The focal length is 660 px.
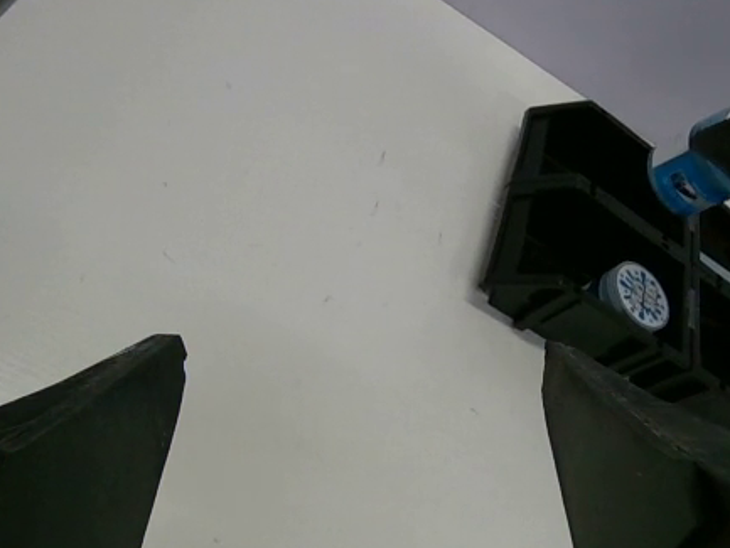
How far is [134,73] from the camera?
0.501m

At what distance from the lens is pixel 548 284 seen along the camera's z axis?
1.682 ft

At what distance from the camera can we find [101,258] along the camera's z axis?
1.397 ft

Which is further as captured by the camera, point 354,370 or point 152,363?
point 354,370

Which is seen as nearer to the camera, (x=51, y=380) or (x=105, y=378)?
(x=105, y=378)

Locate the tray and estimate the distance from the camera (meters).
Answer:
(547,231), 0.610 meters

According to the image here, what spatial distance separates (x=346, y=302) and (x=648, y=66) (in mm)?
489

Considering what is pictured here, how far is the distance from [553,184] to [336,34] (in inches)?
9.75

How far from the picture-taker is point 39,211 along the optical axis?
42.0cm

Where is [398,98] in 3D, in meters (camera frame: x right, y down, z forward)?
(0.032, -0.166, 0.628)

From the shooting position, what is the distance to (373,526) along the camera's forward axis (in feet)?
1.409

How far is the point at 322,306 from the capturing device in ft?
1.598

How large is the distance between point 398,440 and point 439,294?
0.133 m

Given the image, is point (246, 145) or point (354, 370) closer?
point (354, 370)

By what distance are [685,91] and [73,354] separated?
70.4 centimetres

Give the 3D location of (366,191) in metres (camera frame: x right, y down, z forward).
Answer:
(0.002, -0.069, 0.557)

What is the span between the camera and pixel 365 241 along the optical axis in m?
0.533

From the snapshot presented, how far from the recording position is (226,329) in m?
0.444
